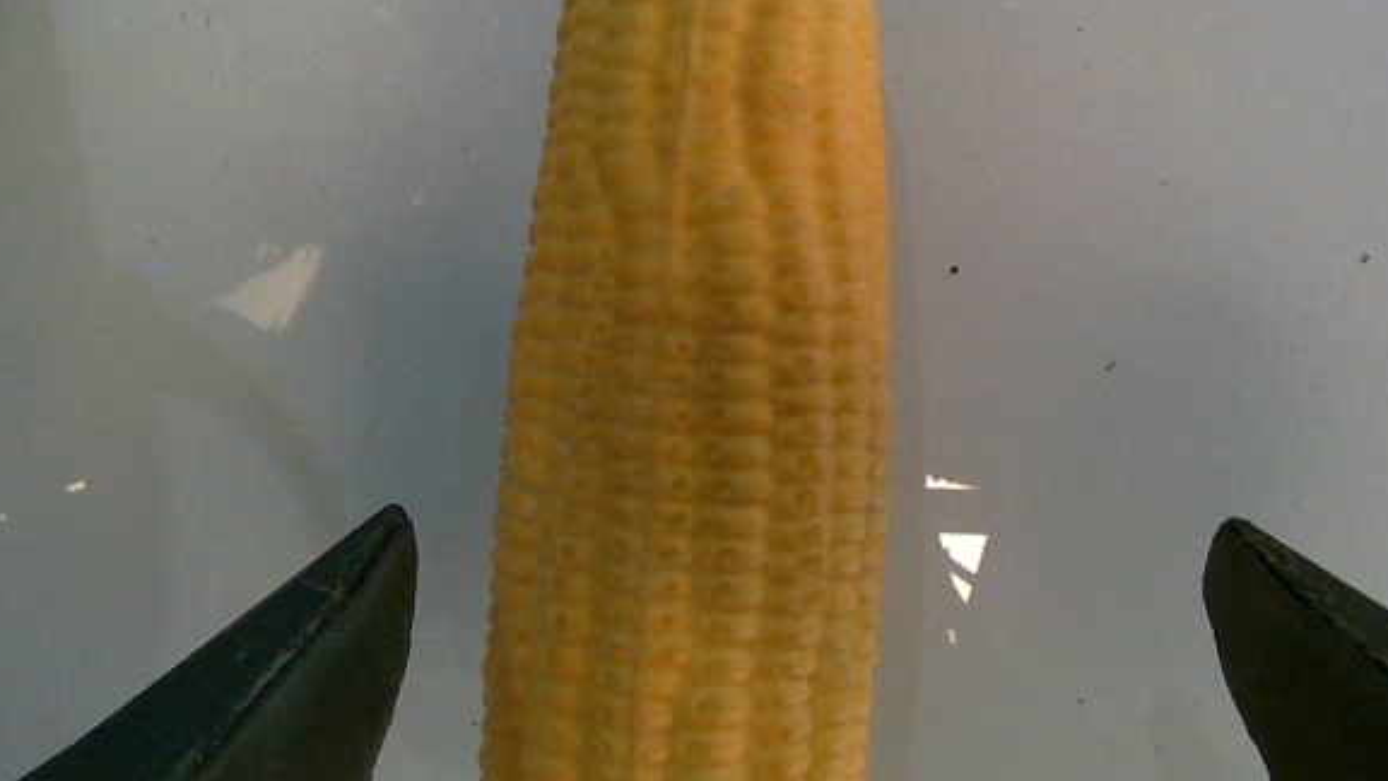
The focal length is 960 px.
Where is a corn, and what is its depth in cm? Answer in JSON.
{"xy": [709, 348], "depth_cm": 10.5}
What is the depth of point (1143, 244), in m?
0.153
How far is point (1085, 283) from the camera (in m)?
0.154
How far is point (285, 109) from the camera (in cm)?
16.2
